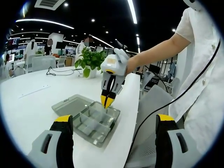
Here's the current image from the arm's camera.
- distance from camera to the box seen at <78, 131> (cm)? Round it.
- 15 cm
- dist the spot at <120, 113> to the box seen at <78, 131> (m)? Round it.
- 0.22 m
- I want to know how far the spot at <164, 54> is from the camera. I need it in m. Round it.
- 0.23 m
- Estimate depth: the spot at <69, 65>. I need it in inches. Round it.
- 157 in
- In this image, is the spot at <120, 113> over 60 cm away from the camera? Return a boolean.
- false
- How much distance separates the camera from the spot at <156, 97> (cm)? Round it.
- 32 cm
